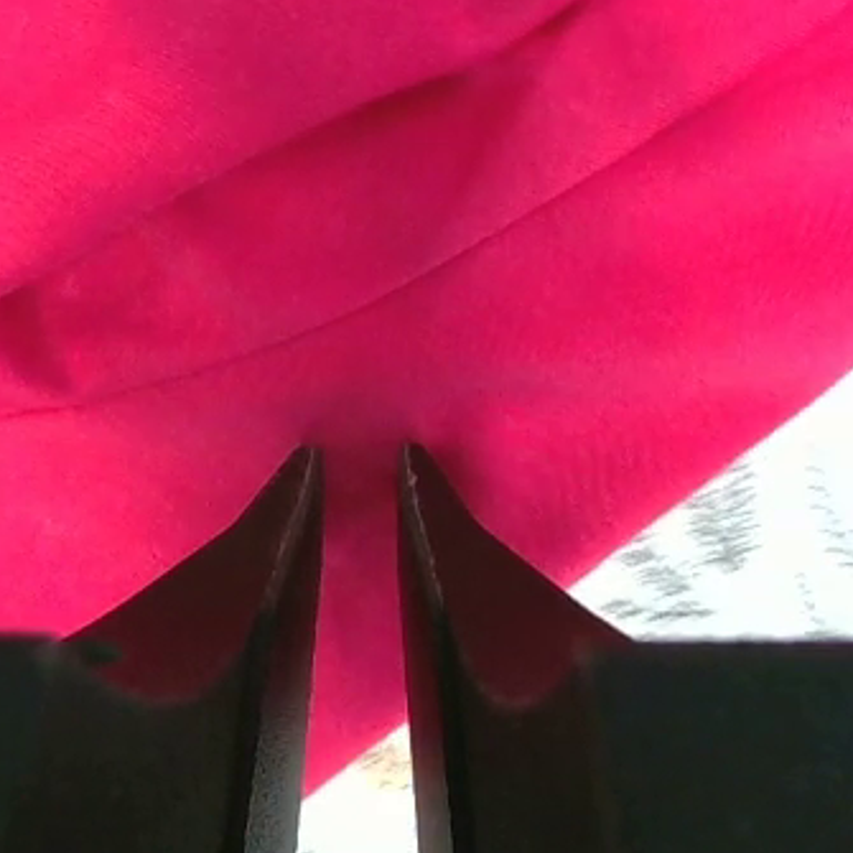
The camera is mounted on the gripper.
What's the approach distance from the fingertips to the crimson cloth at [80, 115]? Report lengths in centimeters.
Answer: 1.5
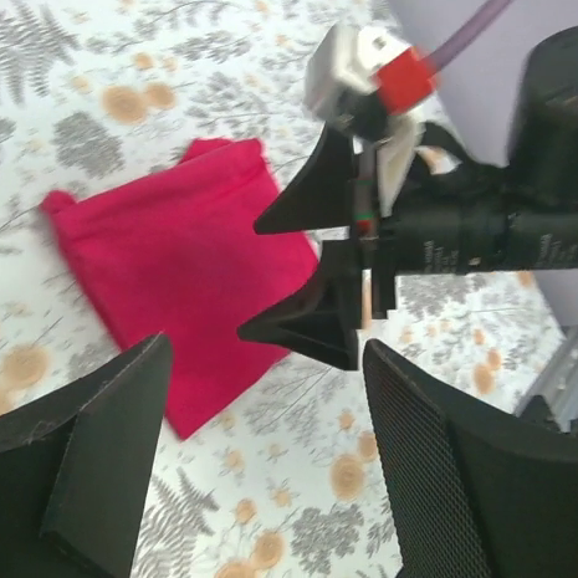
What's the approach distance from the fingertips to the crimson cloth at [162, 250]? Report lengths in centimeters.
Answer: 20.5
